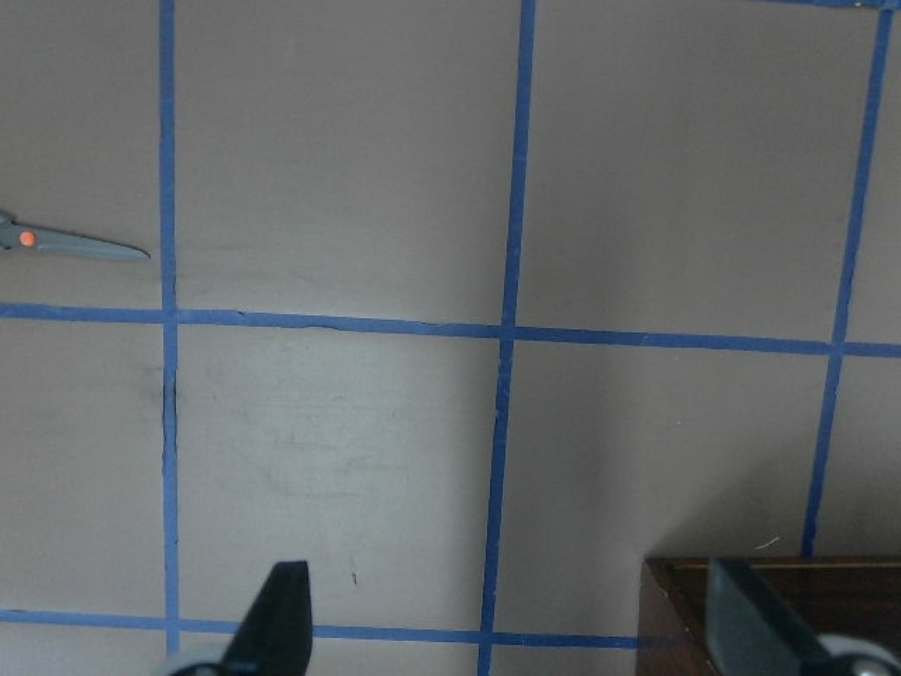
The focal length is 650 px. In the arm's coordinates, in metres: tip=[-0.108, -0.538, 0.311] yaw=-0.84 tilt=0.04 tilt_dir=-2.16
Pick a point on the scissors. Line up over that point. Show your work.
Scissors: at (17, 235)
Where the gripper would land: (467, 357)
Gap right in the image ≈ -0.312 m
Gap up in the image ≈ 0.090 m
Image right, in the arm's axes = (cos(yaw), sin(yaw)) = (cos(-0.84), sin(-0.84)) = (0.667, -0.745)
Image up, in the arm's axes = (-sin(yaw), cos(yaw)) = (0.745, 0.667)
Move = gap right * image right + gap up * image up = -0.312 * (0.667, -0.745) + 0.090 * (0.745, 0.667) = (-0.141, 0.292) m
New position = tip + move = (-0.108, -0.538) + (-0.141, 0.292) = (-0.249, -0.246) m
Distance to move = sqrt((-0.141)^2 + 0.292^2) = 0.324 m
Lined up to begin with (within 0.02 m)? 0.324 >= 0.02, so no
